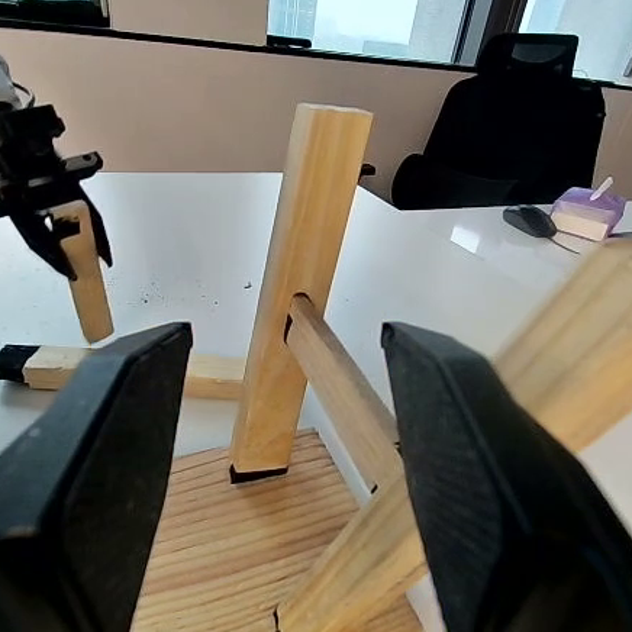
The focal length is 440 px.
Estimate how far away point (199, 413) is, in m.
0.34
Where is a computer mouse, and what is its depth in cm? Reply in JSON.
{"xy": [525, 218], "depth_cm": 79.8}
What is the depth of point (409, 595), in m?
0.23
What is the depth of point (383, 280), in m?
0.57
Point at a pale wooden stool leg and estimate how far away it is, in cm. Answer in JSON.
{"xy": [329, 135], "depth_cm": 20.8}
